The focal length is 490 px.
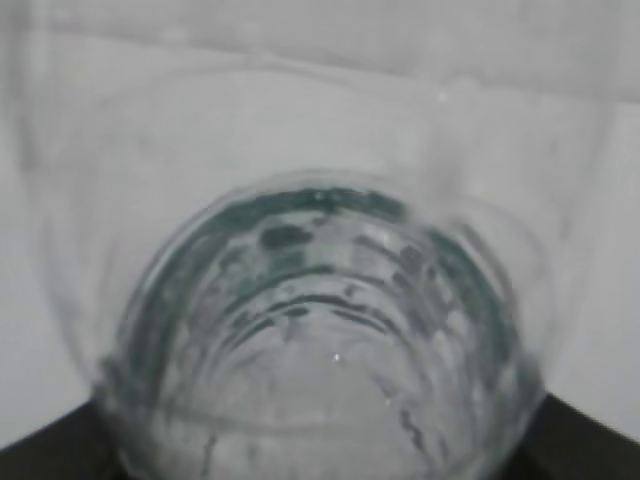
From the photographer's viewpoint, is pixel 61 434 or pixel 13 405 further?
pixel 13 405

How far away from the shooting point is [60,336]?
24.2 cm

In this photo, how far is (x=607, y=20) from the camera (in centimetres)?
36.8

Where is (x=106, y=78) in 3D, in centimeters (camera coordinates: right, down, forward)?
(-13.0, -8.6, 29.7)

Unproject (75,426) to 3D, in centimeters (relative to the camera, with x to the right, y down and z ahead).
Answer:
(-3.6, 3.0, 7.2)

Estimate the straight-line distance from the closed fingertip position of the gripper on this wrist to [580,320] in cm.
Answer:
17.5

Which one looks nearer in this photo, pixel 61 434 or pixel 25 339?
pixel 61 434

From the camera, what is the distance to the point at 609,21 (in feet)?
1.21

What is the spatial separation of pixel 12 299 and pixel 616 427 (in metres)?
0.29

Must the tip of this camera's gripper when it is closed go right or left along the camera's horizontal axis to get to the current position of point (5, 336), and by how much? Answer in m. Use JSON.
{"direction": "left", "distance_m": 0.154}

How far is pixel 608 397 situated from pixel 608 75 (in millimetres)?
279

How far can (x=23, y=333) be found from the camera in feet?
0.80

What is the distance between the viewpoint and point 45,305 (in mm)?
257

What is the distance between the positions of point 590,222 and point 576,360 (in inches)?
4.01

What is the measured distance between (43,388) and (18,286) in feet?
0.24

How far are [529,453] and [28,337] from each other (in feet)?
0.81

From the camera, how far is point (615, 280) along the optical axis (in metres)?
0.26

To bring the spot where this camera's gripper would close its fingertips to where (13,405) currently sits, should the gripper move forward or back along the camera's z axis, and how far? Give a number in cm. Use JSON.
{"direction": "forward", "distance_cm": 9.4}

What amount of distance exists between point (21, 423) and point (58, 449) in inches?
7.06

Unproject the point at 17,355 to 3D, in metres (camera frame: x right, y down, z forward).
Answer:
(-0.144, 0.063, 0.234)

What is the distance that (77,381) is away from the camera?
22.3 centimetres

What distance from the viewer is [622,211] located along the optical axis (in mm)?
298

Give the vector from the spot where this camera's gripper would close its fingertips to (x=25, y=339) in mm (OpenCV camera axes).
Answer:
(-143, 32, 120)

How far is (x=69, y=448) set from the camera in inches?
2.58
